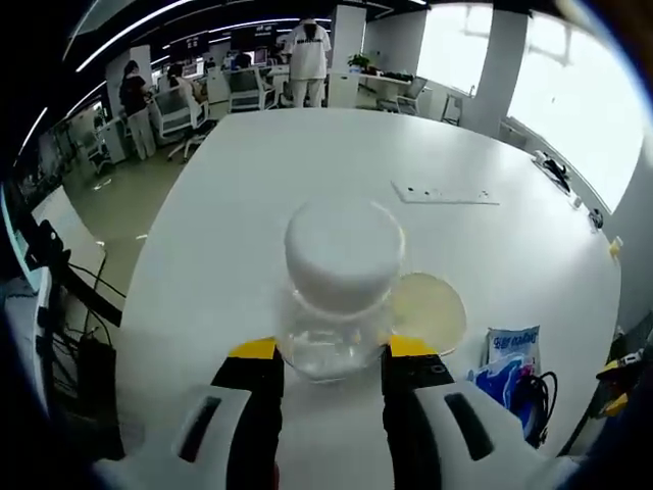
**Question:** the depth at pixel (154, 192), in centimeters? Digits only.
**Answer:** 146.8

**Question:** the depth at pixel (179, 349), in centimeters? Digits only.
**Answer:** 16.9

**Question:** the depth at pixel (472, 315), in centimeters? Digits only.
**Answer:** 22.1

